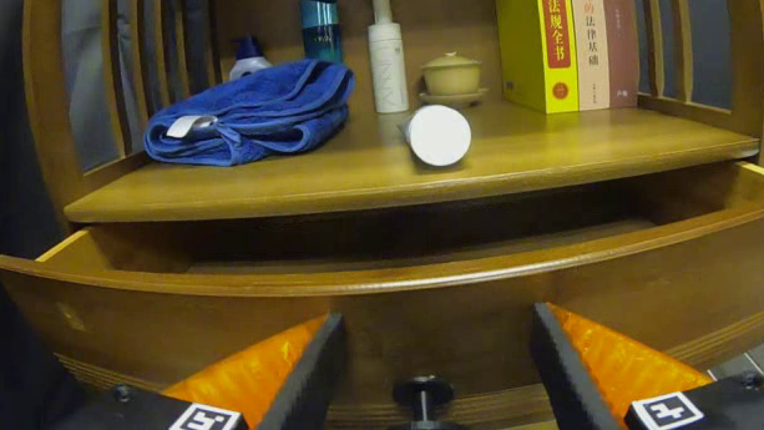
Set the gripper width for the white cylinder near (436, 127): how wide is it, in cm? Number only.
3.8
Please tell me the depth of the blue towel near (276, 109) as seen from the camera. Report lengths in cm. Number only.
32.0
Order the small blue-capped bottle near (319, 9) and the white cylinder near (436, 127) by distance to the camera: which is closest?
white cylinder
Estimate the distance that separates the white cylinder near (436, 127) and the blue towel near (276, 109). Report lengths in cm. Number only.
15.6
